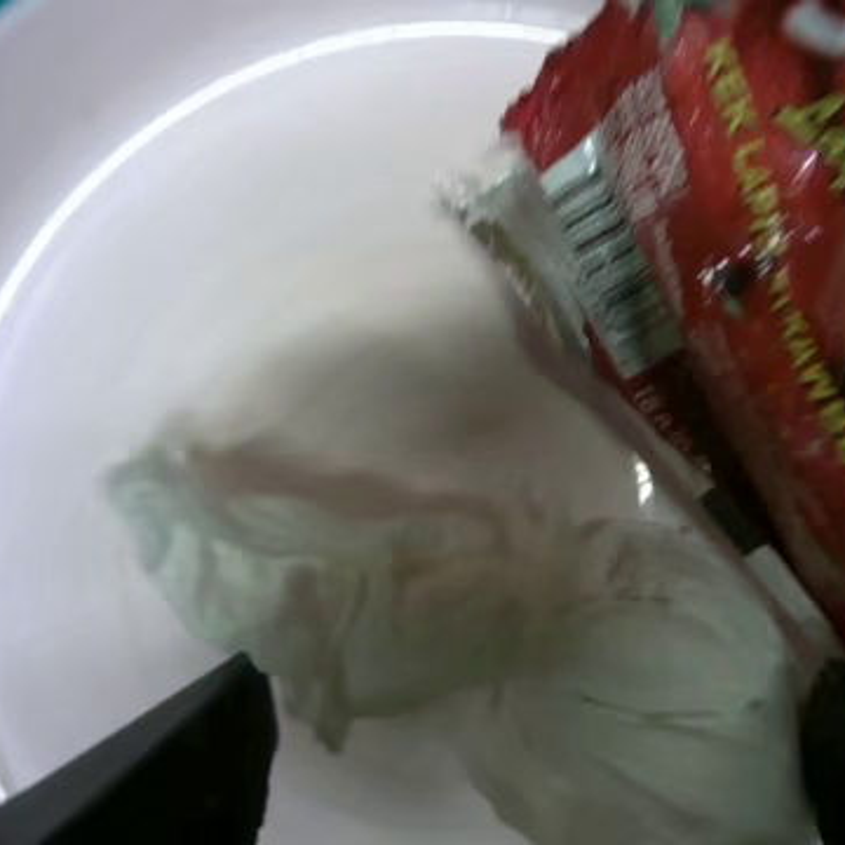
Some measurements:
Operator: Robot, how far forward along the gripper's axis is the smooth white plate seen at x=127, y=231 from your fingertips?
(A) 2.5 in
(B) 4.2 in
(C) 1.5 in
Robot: C
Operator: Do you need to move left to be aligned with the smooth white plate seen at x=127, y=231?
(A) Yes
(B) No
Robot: A
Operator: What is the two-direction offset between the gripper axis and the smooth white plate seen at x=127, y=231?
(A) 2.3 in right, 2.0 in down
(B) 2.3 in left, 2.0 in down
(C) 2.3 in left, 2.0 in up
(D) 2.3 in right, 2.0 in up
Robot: C
